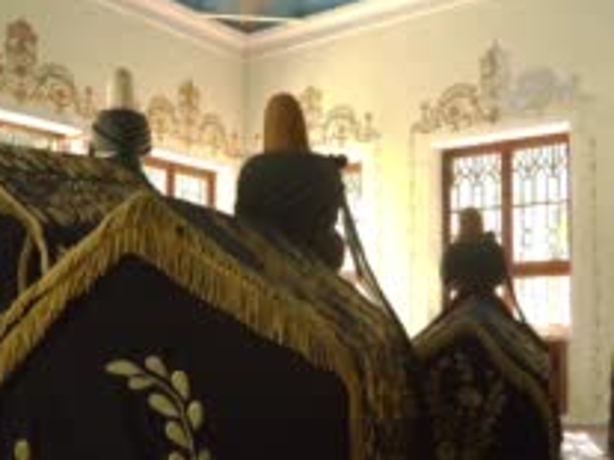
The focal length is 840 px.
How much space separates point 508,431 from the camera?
341 centimetres

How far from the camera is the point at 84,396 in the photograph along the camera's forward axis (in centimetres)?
136

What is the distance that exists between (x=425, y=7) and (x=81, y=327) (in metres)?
7.72

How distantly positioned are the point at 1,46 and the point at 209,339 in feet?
21.7

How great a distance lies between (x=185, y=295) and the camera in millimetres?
1381

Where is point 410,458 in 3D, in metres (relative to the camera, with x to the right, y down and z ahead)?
(0.26, 0.57, 2.04)

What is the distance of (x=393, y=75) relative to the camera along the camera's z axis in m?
8.73

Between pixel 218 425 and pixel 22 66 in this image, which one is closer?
pixel 218 425

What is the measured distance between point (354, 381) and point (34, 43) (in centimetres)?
696

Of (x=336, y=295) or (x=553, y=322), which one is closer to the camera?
(x=336, y=295)

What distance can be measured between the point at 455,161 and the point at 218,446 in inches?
289

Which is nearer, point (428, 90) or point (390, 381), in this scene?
point (390, 381)

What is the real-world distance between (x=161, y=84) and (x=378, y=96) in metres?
2.23

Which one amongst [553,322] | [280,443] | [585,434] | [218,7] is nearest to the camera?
[280,443]

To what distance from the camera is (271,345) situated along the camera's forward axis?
134 cm

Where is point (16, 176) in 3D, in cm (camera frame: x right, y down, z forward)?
(-86, -15, 248)

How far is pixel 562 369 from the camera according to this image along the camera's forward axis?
737 centimetres

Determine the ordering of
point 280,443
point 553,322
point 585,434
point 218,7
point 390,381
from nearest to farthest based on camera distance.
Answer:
point 280,443
point 390,381
point 585,434
point 553,322
point 218,7

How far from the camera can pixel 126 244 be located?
1387 millimetres

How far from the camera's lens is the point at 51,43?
7696 mm

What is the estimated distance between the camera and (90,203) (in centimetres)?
262

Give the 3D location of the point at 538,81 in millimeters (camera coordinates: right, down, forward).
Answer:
(2080, -1309, 7798)

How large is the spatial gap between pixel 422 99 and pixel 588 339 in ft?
9.41
